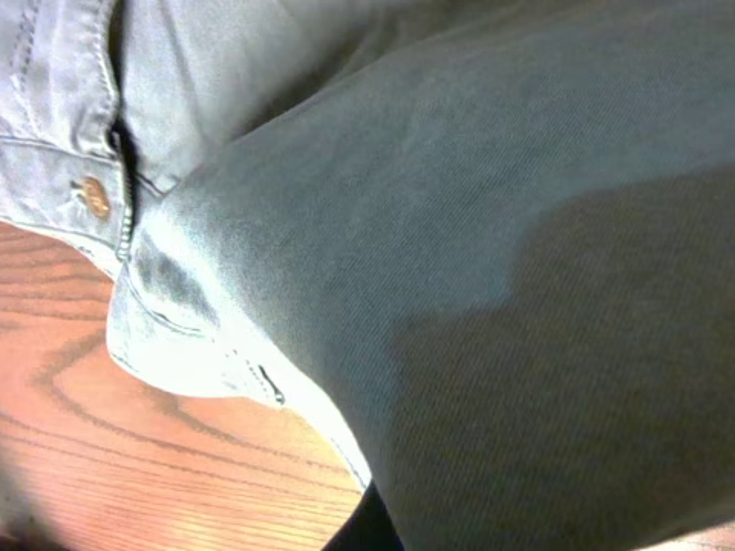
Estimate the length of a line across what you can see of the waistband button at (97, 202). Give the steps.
True span ≈ 1.7 cm
Endpoints: (85, 178), (105, 217)
Span in the image = √((105 − 85)² + (217 − 178)²) = 44 px
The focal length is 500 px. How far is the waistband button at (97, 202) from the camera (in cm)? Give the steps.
Depth = focal length × true span / span in the image = 500 × 1.7 / 44 = 19.3 cm
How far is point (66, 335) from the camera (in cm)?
25.5
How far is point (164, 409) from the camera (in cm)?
24.8
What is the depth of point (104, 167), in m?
0.192
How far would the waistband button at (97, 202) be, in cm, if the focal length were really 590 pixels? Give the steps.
Depth = focal length × true span / span in the image = 590 × 1.7 / 44 = 22.8 cm
